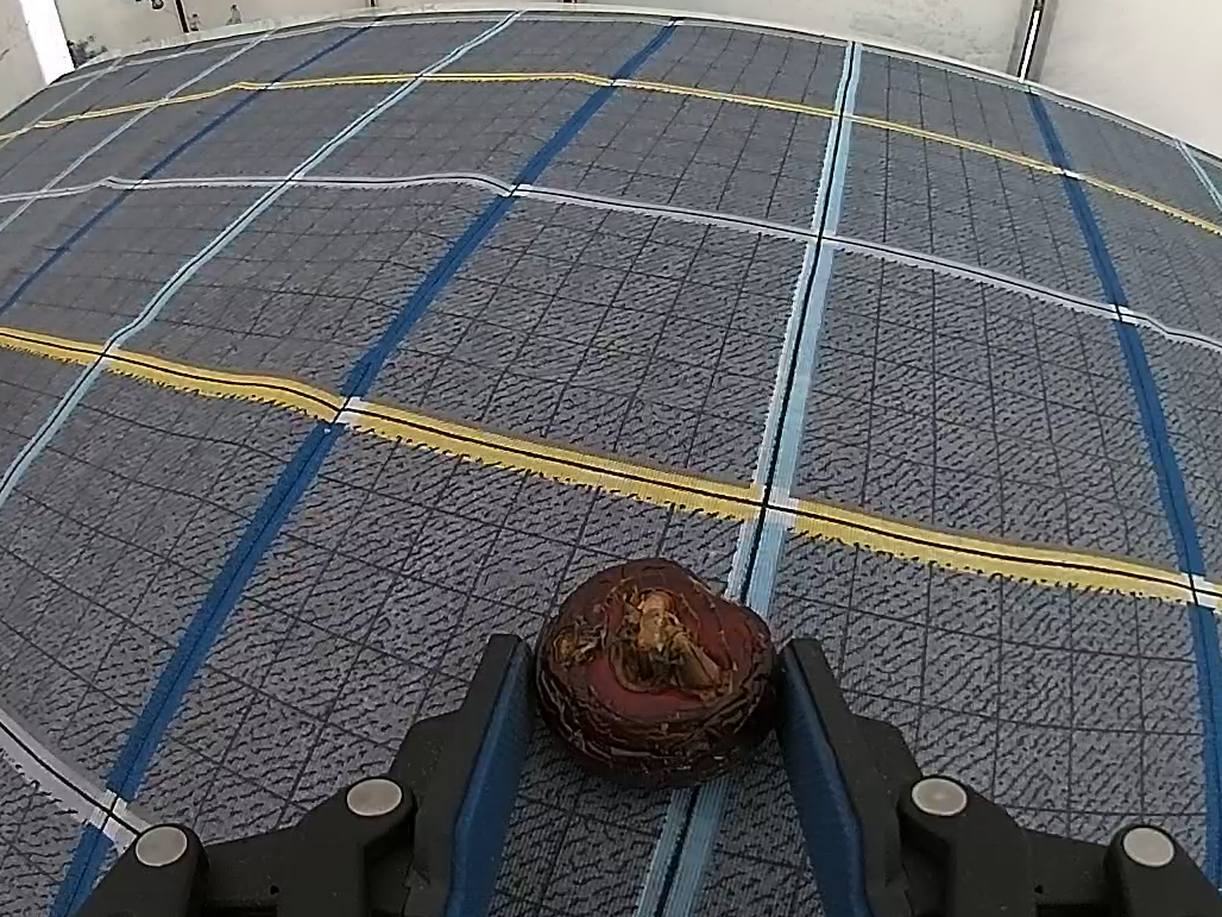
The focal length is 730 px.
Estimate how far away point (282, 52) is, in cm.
37.7
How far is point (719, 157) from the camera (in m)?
0.250
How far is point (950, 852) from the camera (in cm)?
6.5
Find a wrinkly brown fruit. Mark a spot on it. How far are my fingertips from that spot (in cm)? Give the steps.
Where the fingertips would meet: at (653, 674), depth: about 12.9 cm
Wrinkly brown fruit: at (650, 671), depth: about 10.4 cm
Forward = object depth - fingertip depth = 10.4 - 12.9 = -2.5 cm
Right of the fingertips: about -0.1 cm
Down from the fingertips: about -0.8 cm
Distance = sqrt(forward^2 + right^2 + down^2) = sqrt((-2.5)^2 + (-0.1)^2 + (-0.8)^2) = 2.6 cm
